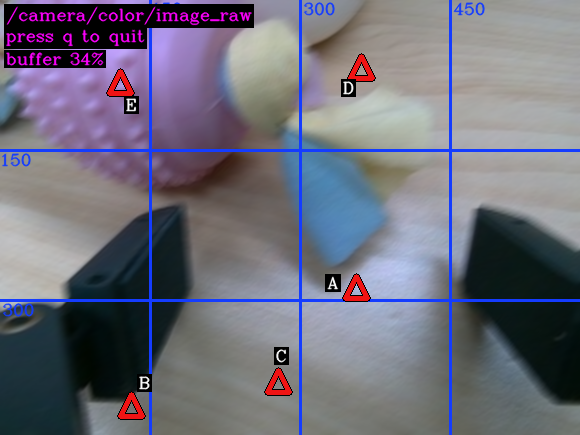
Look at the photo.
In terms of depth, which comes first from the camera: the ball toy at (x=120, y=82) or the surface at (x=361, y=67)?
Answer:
The ball toy at (x=120, y=82)
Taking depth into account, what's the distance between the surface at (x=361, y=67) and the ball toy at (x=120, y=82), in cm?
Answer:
9.2cm
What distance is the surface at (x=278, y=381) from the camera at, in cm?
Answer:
9.1cm
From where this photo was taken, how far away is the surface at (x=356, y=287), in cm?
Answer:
10.2cm
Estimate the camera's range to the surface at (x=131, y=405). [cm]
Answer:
8.9cm
